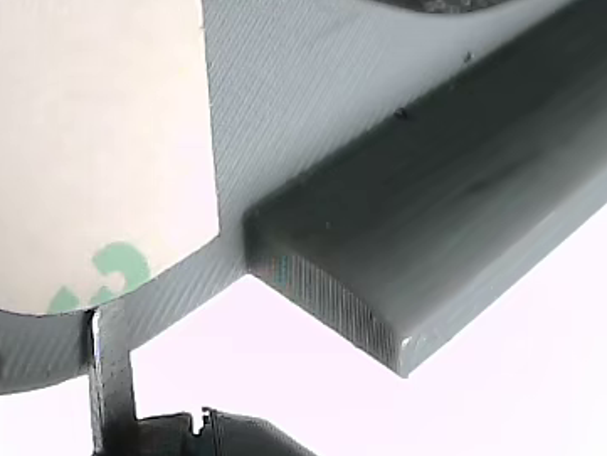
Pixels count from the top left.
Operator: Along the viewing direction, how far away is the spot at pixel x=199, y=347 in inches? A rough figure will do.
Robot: 9 in
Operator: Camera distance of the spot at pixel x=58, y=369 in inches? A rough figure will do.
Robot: 4 in
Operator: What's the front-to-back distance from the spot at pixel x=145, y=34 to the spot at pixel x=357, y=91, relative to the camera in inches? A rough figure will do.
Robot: 1 in
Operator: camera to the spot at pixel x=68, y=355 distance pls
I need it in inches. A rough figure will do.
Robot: 4 in
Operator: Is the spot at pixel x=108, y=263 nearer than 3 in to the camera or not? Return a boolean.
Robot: False
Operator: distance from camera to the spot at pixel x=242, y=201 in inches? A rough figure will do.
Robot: 5 in
